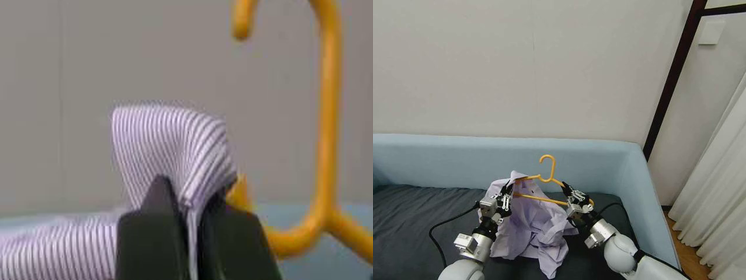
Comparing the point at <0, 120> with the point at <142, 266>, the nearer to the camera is the point at <142, 266>.
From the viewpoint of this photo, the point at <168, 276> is 10 centimetres away.
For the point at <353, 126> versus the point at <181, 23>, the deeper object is the point at <353, 126>.
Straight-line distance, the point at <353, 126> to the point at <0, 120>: 62 centimetres.
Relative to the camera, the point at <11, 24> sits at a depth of 61 centimetres.
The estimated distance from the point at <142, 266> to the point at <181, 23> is 61 centimetres.
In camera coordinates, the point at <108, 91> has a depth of 67 centimetres.
